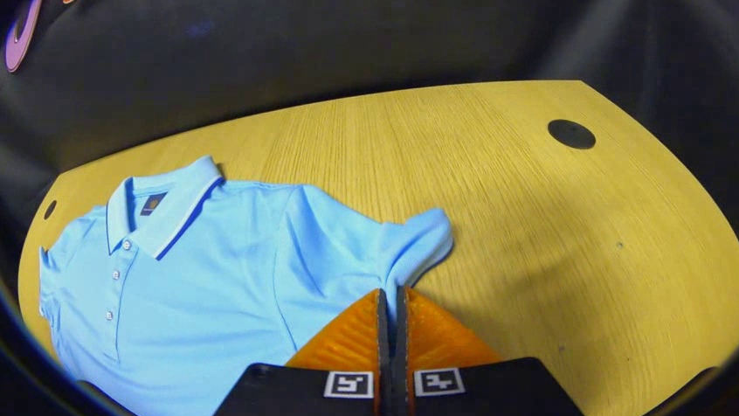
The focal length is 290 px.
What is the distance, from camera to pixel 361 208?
0.20 metres

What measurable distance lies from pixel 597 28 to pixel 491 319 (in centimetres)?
51.2

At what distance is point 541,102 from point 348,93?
240mm

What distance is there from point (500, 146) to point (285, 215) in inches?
7.46

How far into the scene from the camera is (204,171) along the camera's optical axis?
0.780 ft

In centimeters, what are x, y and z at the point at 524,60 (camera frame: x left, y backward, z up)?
(-22.2, -30.2, 23.5)

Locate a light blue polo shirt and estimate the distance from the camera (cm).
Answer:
(208, 272), 17.5 cm

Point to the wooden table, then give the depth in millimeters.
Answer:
(531, 219), 171 millimeters

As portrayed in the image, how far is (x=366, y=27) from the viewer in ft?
0.81

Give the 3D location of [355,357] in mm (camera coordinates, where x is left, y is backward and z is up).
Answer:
(6, -87, -61)

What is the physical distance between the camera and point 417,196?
200 mm

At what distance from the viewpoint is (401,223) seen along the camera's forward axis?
187 mm

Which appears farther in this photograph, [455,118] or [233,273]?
[455,118]

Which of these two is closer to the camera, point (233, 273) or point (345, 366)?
point (345, 366)

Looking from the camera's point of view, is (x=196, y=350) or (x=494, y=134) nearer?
(x=196, y=350)

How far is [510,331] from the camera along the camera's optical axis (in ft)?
0.42

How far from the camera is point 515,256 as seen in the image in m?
0.16

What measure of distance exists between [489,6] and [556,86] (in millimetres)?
156

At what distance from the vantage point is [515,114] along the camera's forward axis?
0.25 meters
